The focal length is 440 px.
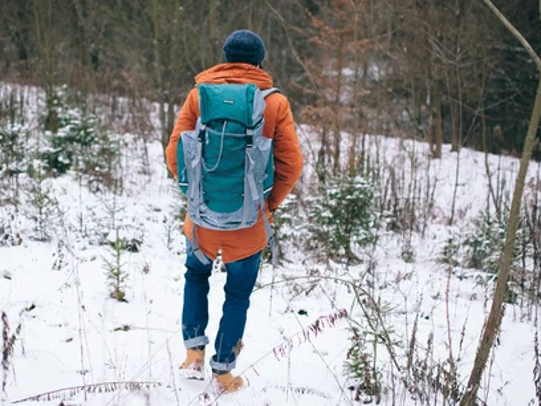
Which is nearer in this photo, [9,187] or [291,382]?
[291,382]

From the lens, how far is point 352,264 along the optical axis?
5573 mm

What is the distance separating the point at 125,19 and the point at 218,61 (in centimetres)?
293

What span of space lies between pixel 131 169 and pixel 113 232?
165 inches

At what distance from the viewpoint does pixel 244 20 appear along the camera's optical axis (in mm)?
14650

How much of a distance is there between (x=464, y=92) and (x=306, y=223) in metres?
10.1

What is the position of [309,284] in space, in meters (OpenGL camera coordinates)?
(0.39, -0.83, -4.55)

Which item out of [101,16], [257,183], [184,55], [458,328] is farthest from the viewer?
[101,16]

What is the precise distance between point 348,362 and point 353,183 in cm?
301

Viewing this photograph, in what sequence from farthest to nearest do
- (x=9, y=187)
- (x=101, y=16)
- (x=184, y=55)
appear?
1. (x=101, y=16)
2. (x=184, y=55)
3. (x=9, y=187)

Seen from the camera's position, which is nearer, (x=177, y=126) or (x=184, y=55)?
(x=177, y=126)

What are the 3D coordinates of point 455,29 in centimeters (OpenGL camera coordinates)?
(408, 386, -1025)

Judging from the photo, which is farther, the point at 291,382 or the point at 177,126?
the point at 291,382

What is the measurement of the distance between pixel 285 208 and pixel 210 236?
338 cm

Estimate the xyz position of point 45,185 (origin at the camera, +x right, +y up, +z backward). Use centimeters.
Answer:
(-352, 28, -660)

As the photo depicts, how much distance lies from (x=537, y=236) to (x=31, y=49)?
46.2 feet

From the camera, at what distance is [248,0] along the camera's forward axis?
577 inches

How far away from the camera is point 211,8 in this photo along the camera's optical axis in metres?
9.89

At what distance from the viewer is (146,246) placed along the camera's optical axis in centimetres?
514

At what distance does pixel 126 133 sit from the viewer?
10910mm

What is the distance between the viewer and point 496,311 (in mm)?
1629

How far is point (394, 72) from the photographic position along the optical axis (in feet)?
50.1

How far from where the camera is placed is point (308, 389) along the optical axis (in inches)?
108
